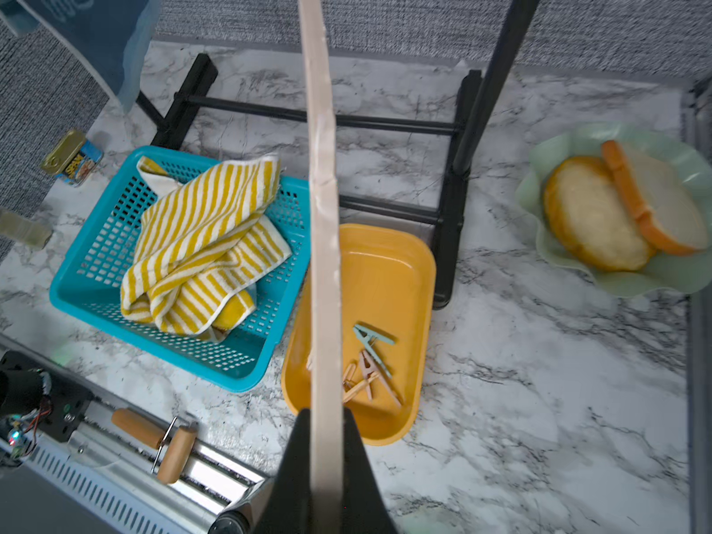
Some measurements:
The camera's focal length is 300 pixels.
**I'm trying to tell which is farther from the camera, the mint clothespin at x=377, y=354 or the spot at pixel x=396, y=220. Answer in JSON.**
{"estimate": "spot at pixel x=396, y=220"}

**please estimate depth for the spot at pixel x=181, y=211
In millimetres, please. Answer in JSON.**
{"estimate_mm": 412}

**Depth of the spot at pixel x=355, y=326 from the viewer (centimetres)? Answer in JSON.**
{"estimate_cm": 43.3}

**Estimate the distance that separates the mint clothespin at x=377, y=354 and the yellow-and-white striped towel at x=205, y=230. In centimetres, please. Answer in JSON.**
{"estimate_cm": 27.9}

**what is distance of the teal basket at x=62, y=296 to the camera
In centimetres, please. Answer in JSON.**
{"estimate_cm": 38.5}

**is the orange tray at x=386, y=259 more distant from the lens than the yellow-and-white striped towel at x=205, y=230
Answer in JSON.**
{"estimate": true}

